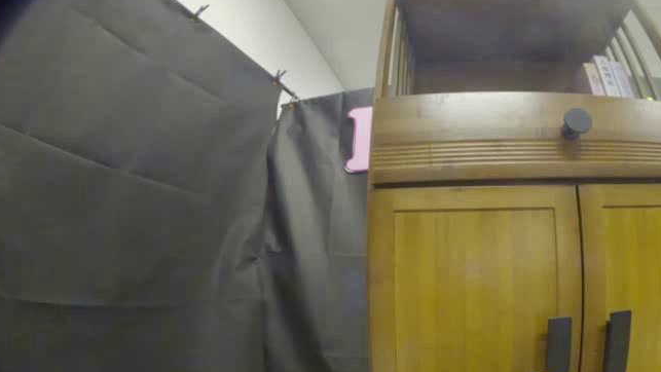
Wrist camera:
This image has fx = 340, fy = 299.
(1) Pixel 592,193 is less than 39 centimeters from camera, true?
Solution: Yes
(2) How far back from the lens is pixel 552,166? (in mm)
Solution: Close to 207 millimeters.
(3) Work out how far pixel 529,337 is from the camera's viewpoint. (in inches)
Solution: Pixel 529,337 sits about 7.4 inches away.
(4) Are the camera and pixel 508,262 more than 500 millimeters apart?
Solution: No
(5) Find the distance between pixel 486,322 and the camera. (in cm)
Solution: Approximately 20.4 centimeters.
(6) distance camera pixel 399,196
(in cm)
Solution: Pixel 399,196 sits about 24.7 centimeters away.
